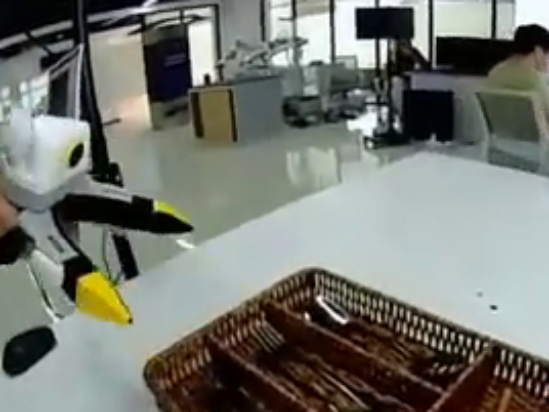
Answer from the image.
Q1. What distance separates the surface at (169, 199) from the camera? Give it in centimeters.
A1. 386.2 centimeters

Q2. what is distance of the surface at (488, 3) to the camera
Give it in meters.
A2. 5.044 meters

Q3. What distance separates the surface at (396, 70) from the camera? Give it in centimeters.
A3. 490.3 centimeters

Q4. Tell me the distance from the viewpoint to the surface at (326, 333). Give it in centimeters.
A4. 42.3 centimeters

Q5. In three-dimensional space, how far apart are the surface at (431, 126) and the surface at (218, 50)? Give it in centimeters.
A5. 401.1 centimeters

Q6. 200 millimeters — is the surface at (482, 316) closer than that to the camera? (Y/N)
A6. N

